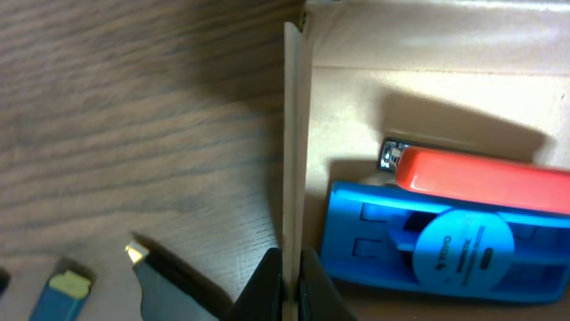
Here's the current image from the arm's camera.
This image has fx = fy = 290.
**How big is the sideways gap from the hand to the blue package near 411,241, and which way? A rough figure will do.**
right 0.06 m

**If the end effector wanted to touch the box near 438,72, how should it shift along each of its own axes? A rough figure will do.**
right 0.08 m, then up 0.05 m, then forward 0.08 m

**The blue package near 411,241 — how far ahead of the fingertips along the approach axis? A rough figure will do.**
~0.04 m

